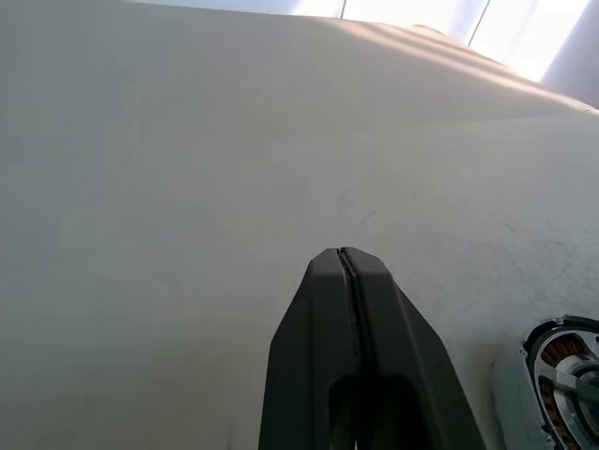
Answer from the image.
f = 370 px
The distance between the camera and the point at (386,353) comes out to six centimetres.
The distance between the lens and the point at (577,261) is twenty-eight centimetres.
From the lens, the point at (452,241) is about twenty-six centimetres away.
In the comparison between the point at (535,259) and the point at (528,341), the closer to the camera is the point at (528,341).
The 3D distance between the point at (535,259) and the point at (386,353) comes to twenty-seven centimetres.
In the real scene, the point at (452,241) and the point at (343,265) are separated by twenty centimetres, point to point.
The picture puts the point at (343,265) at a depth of eight centimetres.
